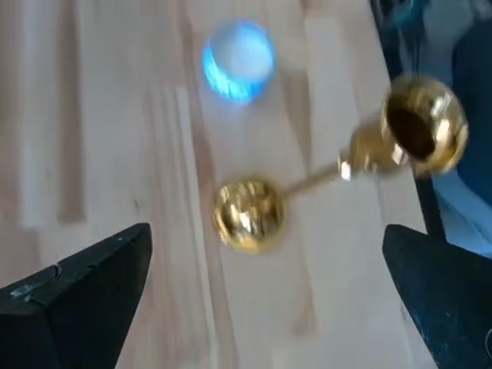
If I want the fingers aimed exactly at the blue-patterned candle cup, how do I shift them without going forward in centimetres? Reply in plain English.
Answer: 1.0 cm to the left and 6.3 cm up, then it's aligned.
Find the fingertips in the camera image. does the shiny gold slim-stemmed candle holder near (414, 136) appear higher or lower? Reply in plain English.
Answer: The shiny gold slim-stemmed candle holder near (414, 136) is higher in the camera image.
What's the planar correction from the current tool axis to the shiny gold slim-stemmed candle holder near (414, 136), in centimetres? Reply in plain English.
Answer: To line the gripper up with the shiny gold slim-stemmed candle holder near (414, 136) in its own frame, it should move 5.1 cm to the right and 3.3 cm up.
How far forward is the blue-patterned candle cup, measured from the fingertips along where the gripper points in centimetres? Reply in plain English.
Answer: About 21.8 cm, forward only.
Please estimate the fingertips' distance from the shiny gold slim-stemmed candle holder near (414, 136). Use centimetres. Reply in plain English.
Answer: My estimate: 6.3 cm.
